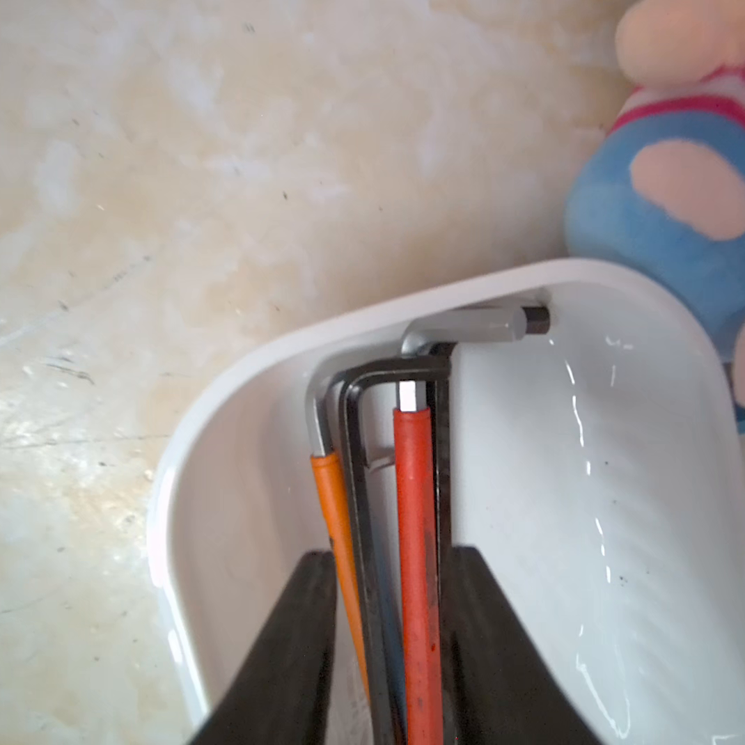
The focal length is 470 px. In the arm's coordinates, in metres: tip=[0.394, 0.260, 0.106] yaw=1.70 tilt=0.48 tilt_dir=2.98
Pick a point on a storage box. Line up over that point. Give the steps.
Storage box: at (615, 488)
Spot straight below the gripper: (366, 479)
Offset right in the picture ≈ 0.102 m
Offset up in the picture ≈ -0.010 m
Picture right, in the arm's axes = (cos(yaw), sin(yaw)) = (cos(1.70), sin(1.70)) = (-0.129, 0.992)
Picture up, in the arm's axes = (-sin(yaw), cos(yaw)) = (-0.992, -0.129)
Move = offset right × picture right + offset up × picture up = 0.102 × (-0.129, 0.992) + (-0.010) × (-0.992, -0.129) = (-0.003, 0.102) m
New position = tip + move = (0.394, 0.260) + (-0.003, 0.102) = (0.391, 0.362) m
Distance to move = √((-0.003)² + 0.102²) = 0.102 m
Lined up before the move (within 0.02 m)? 0.102 ≥ 0.02, so no
